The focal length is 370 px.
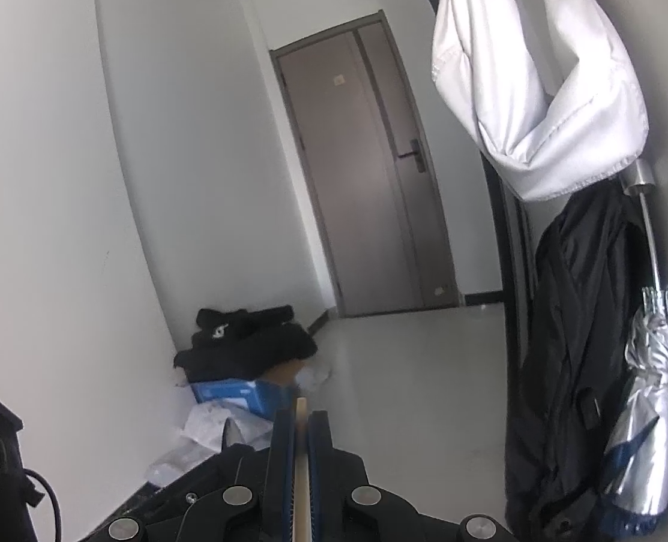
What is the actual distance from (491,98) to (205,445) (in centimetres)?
122.2

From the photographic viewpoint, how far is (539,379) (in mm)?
297

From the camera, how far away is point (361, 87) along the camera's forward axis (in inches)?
86.15

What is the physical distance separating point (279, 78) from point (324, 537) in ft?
8.829

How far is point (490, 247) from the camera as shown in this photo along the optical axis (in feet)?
7.051

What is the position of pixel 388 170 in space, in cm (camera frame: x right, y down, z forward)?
(34.8, -63.8, 227.3)

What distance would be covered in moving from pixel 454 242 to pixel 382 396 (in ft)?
3.896

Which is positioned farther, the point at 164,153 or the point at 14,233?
the point at 164,153

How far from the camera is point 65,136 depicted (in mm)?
935

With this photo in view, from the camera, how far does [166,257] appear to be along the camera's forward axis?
133.9 centimetres

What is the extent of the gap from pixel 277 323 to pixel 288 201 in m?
1.056

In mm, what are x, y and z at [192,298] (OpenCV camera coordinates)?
(-576, 102, 1435)

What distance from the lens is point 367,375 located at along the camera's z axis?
5.467 feet

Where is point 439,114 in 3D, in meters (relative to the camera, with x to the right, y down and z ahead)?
(0.644, -0.967, 2.059)

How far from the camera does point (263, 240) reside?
6.575 feet

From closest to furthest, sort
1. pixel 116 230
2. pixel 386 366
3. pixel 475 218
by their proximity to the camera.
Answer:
pixel 116 230 < pixel 386 366 < pixel 475 218

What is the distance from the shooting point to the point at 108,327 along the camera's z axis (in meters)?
1.010

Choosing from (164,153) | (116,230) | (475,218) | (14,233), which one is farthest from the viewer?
(475,218)

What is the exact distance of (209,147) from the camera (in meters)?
1.682

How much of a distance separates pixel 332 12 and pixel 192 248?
1891mm

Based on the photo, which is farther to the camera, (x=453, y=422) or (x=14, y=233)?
(x=453, y=422)

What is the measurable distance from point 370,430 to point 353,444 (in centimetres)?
8.9

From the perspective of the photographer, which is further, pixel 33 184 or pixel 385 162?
pixel 385 162
